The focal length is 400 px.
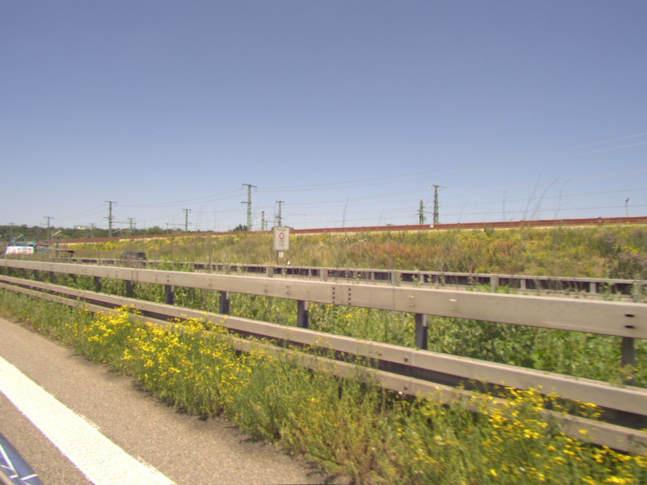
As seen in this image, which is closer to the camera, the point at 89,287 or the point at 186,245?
the point at 89,287

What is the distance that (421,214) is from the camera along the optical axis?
67262mm

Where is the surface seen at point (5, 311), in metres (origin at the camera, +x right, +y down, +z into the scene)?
(-7.12, 1.49, 8.91)

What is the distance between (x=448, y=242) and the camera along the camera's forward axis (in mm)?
32522

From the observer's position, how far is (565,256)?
23.3 metres

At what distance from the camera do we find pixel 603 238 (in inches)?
906

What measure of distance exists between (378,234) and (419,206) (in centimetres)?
3158

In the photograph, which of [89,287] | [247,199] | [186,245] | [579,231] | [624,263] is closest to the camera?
[89,287]

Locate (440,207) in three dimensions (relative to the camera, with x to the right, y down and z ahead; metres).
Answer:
(23.01, -6.69, 79.63)

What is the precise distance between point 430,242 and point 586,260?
40.1 feet

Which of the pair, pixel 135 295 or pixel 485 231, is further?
pixel 485 231

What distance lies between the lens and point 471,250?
87.4 ft

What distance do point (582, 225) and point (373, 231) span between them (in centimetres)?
1682

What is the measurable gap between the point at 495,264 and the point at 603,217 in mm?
10057

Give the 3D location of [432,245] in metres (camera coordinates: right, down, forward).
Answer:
(8.77, 0.28, 32.69)

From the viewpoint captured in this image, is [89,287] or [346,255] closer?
[89,287]

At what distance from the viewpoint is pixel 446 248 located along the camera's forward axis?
28.7 m

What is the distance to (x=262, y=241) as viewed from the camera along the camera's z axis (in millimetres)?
47740

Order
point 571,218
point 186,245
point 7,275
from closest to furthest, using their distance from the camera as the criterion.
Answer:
point 7,275 < point 571,218 < point 186,245

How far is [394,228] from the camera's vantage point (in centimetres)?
3899

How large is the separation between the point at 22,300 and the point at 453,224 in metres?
31.8

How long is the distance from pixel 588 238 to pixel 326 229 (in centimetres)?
2586

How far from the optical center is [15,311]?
335 inches
